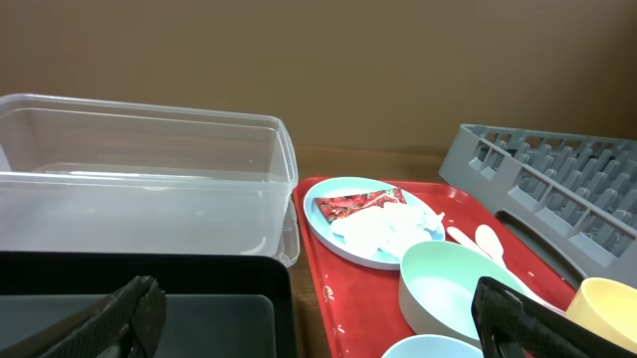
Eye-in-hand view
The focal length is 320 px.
Q: how far is the plate at (343, 187) off the gripper centerline, left or right in cm? No need to be exact.
A: 4 to the right
Q: Must the end effector translate rightward to align with the pale green bowl at (452, 288)?
A: yes
Q: how far till the fingertips are even with the plate at (343, 187)
Measure in cm. No need to be exact. Digits only.
A: 35
